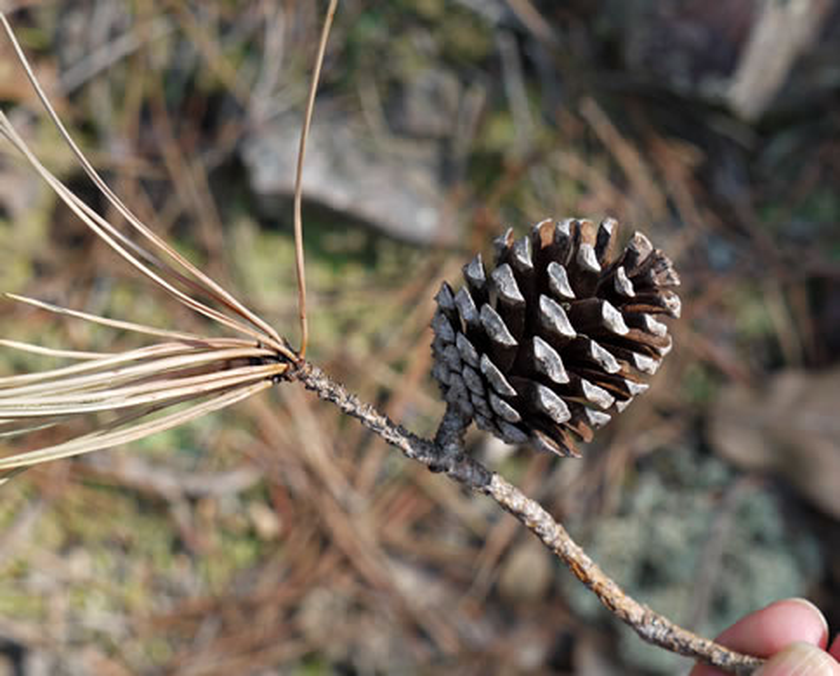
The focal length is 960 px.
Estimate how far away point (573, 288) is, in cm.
18.3
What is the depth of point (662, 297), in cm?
17.8
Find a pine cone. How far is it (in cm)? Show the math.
Position in the image: (554, 333)
Edges: (450, 403), (665, 257)
Size in pixels = sqrt((665 - 450)^2 + (403 - 257)^2) = 260 px
Physical size ≈ 4.9 cm
Depth = focal length * physical size / size in pixels = 960 * 4.9 / 260 = 18.1 cm
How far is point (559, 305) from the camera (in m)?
0.18
